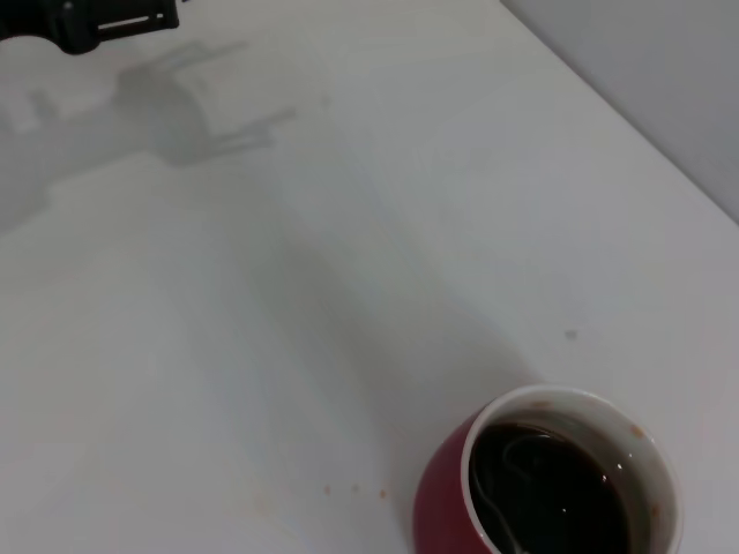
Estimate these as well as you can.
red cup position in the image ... column 445, row 507
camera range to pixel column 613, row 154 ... 45.8 cm
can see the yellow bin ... No
